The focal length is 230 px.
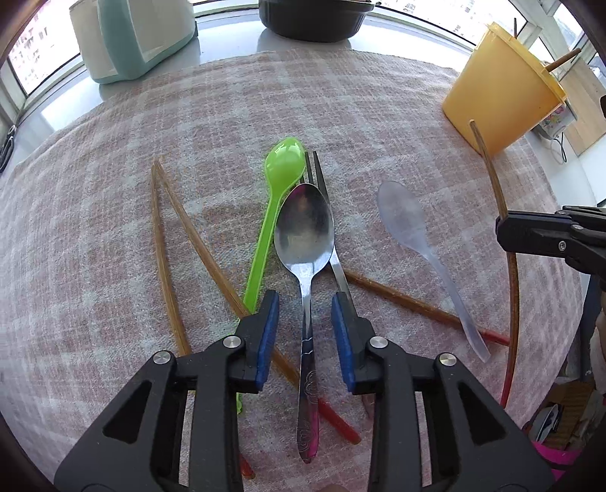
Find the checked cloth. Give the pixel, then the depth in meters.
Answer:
(113, 212), 0.127 meters

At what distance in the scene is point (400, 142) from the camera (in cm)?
18.2

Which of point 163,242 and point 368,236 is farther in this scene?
point 368,236

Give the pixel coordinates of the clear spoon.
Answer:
[405, 223]

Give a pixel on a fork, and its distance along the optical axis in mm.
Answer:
[316, 170], 154 mm

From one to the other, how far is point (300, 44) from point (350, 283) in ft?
0.968

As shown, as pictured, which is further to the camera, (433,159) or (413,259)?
(433,159)

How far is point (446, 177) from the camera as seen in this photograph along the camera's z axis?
0.179m

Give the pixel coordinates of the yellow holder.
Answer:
(500, 98)

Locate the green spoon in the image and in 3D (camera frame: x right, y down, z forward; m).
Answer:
(282,166), at (-0.013, -0.043, 0.134)

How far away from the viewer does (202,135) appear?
0.156m

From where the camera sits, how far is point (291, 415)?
10.7 centimetres

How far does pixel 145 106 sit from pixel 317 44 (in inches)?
8.93

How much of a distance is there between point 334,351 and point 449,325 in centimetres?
8.8

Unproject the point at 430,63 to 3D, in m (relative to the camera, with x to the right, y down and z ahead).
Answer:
(0.223, -0.309, 0.276)

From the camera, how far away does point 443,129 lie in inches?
7.99

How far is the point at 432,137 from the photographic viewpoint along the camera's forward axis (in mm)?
194

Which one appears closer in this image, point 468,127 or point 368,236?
point 368,236

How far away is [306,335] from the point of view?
0.115m

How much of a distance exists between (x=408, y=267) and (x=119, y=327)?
19.5 centimetres

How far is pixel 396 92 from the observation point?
21.0 centimetres

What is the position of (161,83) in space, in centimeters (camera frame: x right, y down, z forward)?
(-15.1, -16.5, 17.2)

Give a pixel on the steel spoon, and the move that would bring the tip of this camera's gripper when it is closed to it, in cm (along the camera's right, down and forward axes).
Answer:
(305,234), offset (0.1, -3.7, 0.2)
